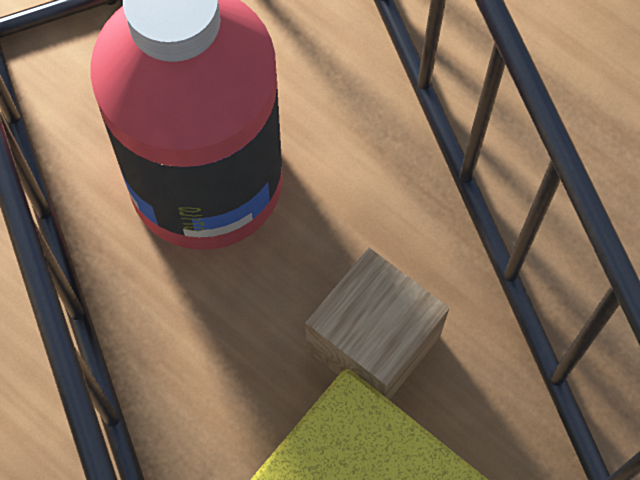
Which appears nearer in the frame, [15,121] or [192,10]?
[192,10]

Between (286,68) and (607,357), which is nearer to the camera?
(607,357)

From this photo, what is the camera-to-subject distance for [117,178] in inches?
21.72

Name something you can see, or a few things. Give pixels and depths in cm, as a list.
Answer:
- bottle (192, 116): 44.0 cm

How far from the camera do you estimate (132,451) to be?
504 millimetres

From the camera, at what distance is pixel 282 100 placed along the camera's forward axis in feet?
1.852

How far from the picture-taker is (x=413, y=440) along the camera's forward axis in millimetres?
482

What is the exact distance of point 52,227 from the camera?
0.534 metres

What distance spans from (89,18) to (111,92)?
5.64 inches

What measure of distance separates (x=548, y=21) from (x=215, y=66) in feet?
0.660

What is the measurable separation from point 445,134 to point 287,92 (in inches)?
2.80

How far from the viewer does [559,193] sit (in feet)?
1.805

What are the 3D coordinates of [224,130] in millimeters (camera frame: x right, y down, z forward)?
(-32, -37, 447)

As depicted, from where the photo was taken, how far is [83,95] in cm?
56.5

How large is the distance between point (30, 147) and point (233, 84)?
0.460 feet

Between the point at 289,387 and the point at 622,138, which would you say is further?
the point at 622,138

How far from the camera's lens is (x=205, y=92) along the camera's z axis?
437 millimetres

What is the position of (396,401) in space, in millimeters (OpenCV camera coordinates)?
(30, 64, 519)
